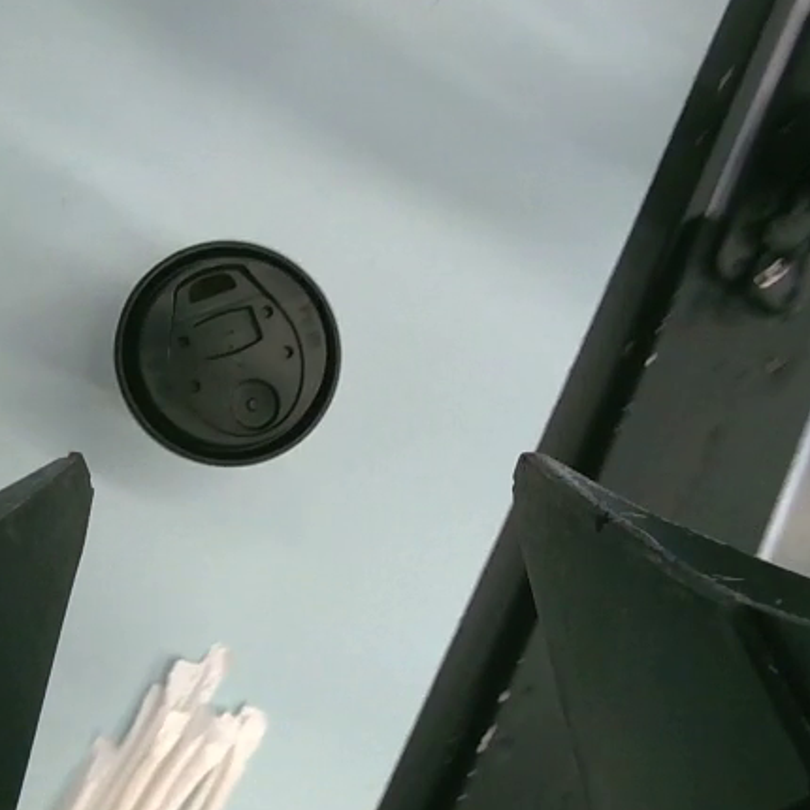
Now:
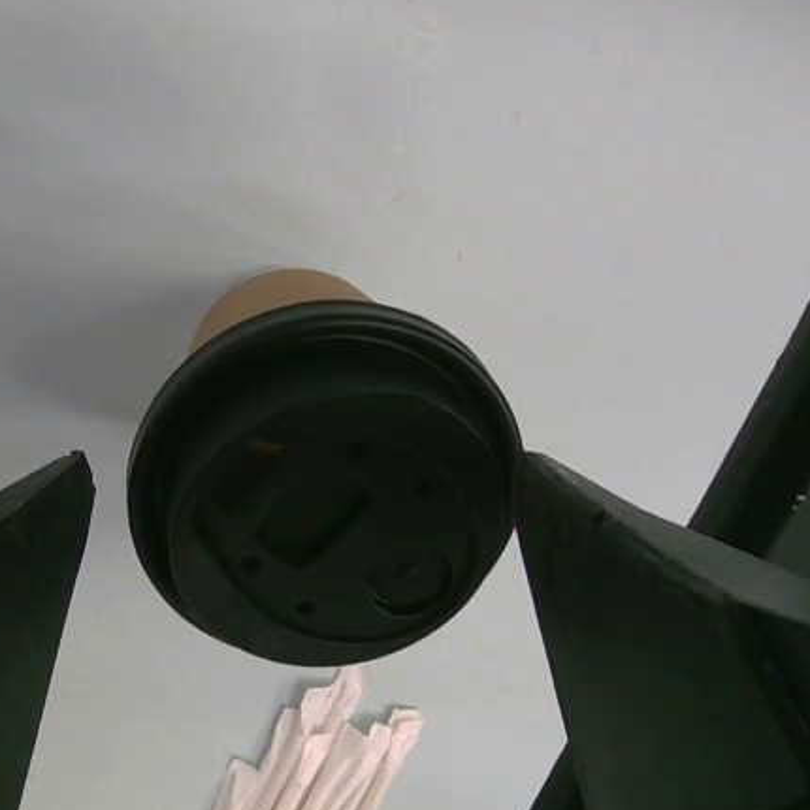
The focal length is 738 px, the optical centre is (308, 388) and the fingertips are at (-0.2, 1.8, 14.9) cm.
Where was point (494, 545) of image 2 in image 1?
[309, 407]
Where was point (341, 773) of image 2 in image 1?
[192, 752]
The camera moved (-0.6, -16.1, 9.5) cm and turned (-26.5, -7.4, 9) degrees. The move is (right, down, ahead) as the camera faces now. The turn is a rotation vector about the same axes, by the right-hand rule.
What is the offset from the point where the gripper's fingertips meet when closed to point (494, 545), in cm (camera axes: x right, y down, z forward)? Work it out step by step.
In image 1: (309, 407)
Lens distortion: small
Without the rotation = (309, 407) rotated by (26.5, 7.4, -9) degrees = (385, 34)
Shift in y = 34 − 545 = -511 px
Pixels from centre = 34 − 388 = -354 px
Depth = (focal length × move down − pixels from centre × move ahead) ÷ shift = (738 × (-16.1) − (-354) × 9.5) ÷ (-511) = (-11881.8 − (-3363)) ÷ (-511) = -8518.8 ÷ (-511) = 16.7 cm
Right of the camera = (x − centre x) × depth ÷ focal length = (494 − 308) × 16.7 ÷ 738 = 4.2 cm
Down from the camera = (y − centre y) × depth ÷ focal length = (545 − 388) × 16.7 ÷ 738 = 3.6 cm
Offset = (right, down, depth) − fingertips = (4.2, 3.6, 16.7) − (-0.2, 1.8, 14.9) = (4.4, 1.8, 1.8) cm
Would closing now pinch that exact spot? no
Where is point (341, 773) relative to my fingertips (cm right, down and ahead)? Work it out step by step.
In image 1: (192, 752)
Lens distortion: small
Without the rotation = (192, 752) rotated by (26.5, 7.4, -9) degrees = (323, 389)
Shift in y = 389 − 773 = -384 px
Pixels from centre = 389 − 388 = 1 px
Depth = (focal length × move down − pixels from centre × move ahead) ÷ shift = (738 × (-16.1) − 1 × 9.5) ÷ (-384) = (-11881.8 − 9.5) ÷ (-384) = -11891.3 ÷ (-384) = 31.0 cm
Right of the camera = (x − centre x) × depth ÷ focal length = (341 − 308) × 31.0 ÷ 738 = 1.4 cm
Down from the camera = (y − centre y) × depth ÷ focal length = (773 − 388) × 31.0 ÷ 738 = 16.2 cm
Offset = (right, down, depth) − fingertips = (1.4, 16.2, 31.0) − (-0.2, 1.8, 14.9) = (1.6, 14.4, 16.1) cm
Would closing now pinch that exact spot? no
